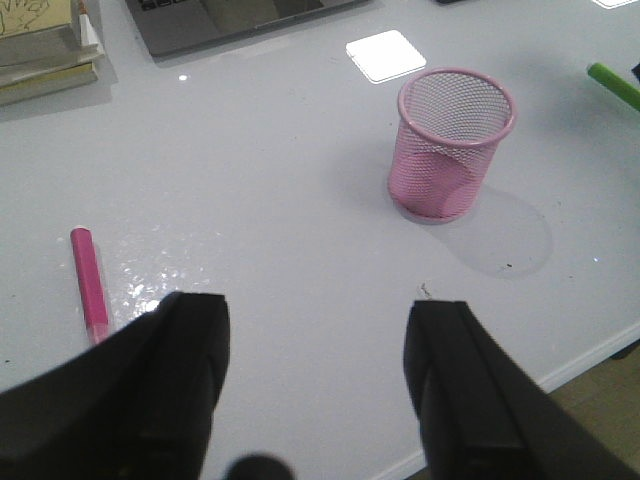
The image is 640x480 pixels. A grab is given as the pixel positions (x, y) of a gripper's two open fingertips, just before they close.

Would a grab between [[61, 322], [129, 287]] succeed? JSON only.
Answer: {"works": true}

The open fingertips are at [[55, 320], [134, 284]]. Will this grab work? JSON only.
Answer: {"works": true}

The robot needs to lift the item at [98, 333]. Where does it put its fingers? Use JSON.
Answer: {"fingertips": [[67, 293], [116, 277]]}

